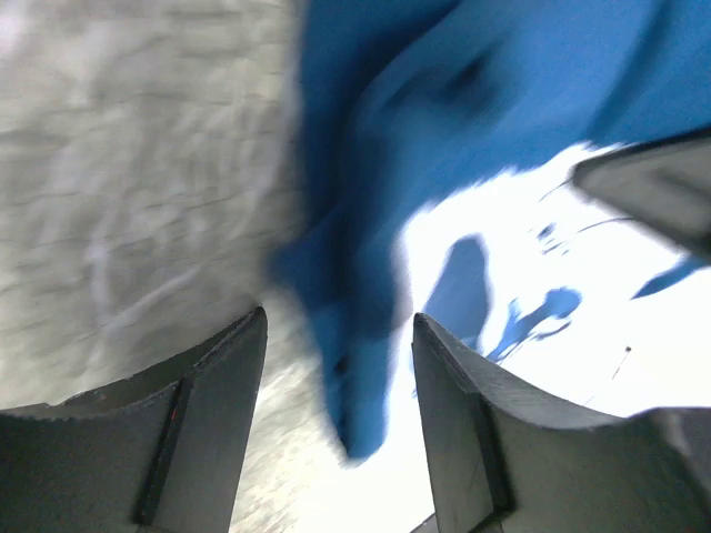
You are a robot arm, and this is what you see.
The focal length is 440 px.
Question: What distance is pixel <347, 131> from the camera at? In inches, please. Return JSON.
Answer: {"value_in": 5.1}

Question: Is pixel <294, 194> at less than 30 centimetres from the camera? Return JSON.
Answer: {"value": true}

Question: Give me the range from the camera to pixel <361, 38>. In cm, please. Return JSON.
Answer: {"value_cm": 11.7}

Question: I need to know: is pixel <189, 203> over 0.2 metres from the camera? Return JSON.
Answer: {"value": false}

